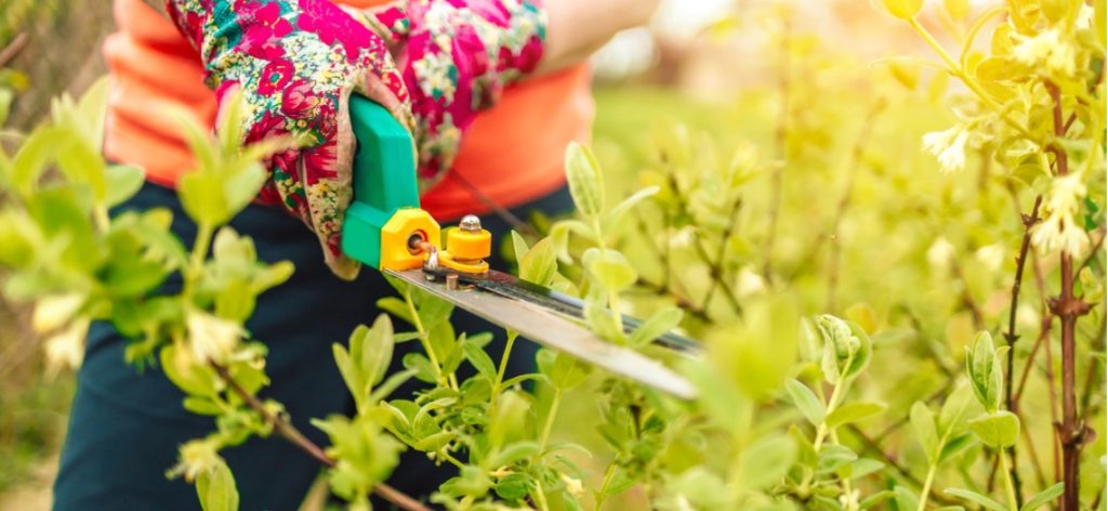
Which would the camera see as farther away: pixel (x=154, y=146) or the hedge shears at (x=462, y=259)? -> It's pixel (x=154, y=146).
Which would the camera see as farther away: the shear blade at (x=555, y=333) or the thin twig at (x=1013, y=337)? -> It's the thin twig.
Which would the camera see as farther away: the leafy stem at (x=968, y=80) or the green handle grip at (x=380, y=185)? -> It's the green handle grip.
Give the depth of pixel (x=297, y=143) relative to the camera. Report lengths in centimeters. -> Roughly 108 centimeters from the viewpoint.
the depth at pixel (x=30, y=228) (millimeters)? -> Roughly 720 millimeters from the viewpoint.
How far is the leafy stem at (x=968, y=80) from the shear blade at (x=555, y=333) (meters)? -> Looks like 0.30 meters.
